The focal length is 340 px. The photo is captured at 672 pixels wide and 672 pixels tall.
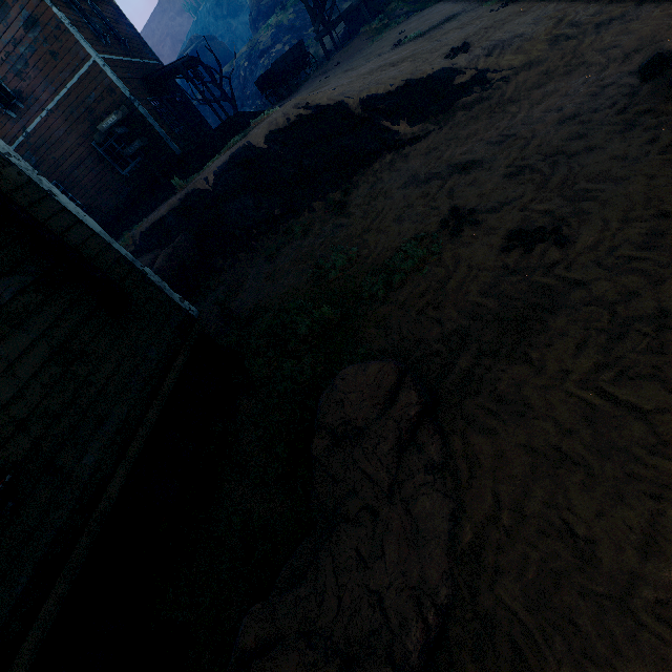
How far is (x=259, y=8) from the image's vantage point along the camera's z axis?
3431cm

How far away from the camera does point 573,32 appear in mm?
6746

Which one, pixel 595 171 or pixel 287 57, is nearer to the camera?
pixel 595 171

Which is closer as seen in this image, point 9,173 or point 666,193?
point 666,193

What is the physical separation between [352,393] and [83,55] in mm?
17477

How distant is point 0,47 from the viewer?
12359 millimetres

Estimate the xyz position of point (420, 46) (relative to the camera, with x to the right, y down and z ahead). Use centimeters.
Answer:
(268, -918, 1066)

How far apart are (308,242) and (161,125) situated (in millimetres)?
11605

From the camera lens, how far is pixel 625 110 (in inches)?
181

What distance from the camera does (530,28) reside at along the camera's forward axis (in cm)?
771

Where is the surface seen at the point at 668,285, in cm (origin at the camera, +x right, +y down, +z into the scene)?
(274, -42, 277)

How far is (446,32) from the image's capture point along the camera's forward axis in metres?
10.6

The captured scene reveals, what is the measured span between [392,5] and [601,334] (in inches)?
884

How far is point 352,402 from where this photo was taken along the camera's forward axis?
11.2 feet

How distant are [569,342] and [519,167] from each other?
3.61m

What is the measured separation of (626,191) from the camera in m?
3.66

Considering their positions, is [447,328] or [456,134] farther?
[456,134]

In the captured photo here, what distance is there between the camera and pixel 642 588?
5.87ft

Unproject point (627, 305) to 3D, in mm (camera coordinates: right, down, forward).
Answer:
(2473, -263, 2852)

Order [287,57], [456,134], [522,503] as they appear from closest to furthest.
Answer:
1. [522,503]
2. [456,134]
3. [287,57]

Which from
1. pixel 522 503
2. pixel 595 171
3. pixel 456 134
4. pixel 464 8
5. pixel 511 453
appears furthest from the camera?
pixel 464 8

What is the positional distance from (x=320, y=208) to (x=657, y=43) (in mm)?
6795

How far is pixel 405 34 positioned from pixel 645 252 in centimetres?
1569
